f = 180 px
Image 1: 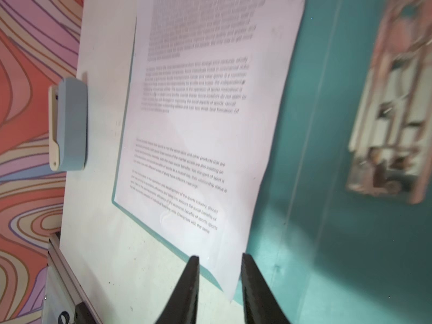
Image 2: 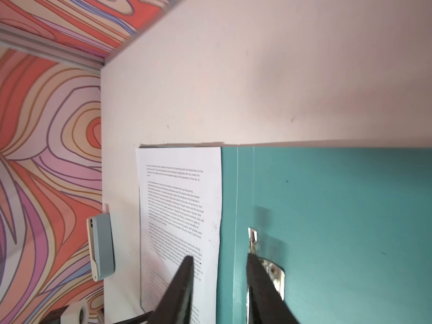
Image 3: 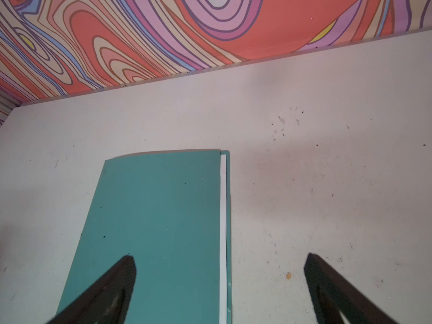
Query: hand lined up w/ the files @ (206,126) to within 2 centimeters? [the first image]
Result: no
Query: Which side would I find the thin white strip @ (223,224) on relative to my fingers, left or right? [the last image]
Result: right
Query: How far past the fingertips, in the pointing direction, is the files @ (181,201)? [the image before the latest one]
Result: 15.8 centimeters
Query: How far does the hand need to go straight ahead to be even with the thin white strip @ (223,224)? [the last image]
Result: 13.9 centimeters
